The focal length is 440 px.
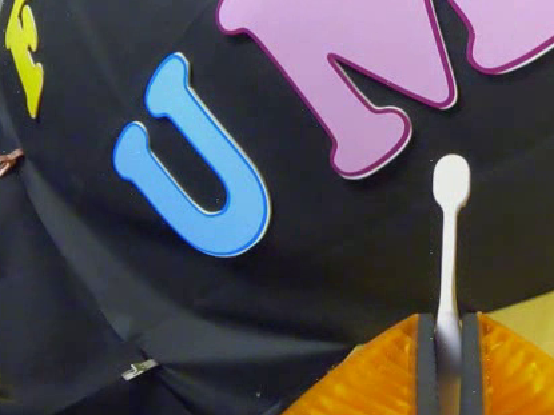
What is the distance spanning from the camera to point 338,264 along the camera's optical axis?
2.056ft

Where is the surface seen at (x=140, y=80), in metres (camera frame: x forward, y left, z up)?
(0.603, 0.215, 0.196)

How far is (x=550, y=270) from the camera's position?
46.0cm

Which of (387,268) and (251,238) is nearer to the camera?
(387,268)

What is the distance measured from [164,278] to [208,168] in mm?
417

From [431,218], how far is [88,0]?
63.4cm

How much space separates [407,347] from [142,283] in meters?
0.99

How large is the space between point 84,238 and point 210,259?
46.6 centimetres

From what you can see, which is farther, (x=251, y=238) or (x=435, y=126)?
(x=251, y=238)

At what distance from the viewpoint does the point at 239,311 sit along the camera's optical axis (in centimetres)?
85.5

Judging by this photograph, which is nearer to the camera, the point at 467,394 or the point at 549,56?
the point at 467,394

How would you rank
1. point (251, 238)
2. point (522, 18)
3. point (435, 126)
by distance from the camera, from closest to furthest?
point (522, 18)
point (435, 126)
point (251, 238)

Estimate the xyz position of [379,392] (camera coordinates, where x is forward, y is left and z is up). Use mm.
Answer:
(101, -22, -55)

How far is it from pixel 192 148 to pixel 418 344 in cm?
54.1

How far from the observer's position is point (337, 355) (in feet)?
2.73

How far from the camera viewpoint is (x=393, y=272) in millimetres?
586

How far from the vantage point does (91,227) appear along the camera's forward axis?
38.88 inches

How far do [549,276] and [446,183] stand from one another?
0.42 meters

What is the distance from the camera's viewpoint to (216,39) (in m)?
0.49

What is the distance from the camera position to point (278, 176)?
0.57 metres

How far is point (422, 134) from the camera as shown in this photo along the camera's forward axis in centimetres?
42.7

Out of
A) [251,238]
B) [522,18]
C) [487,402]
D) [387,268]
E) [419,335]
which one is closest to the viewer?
[487,402]

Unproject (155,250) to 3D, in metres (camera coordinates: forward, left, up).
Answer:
(0.864, 0.254, -0.105)
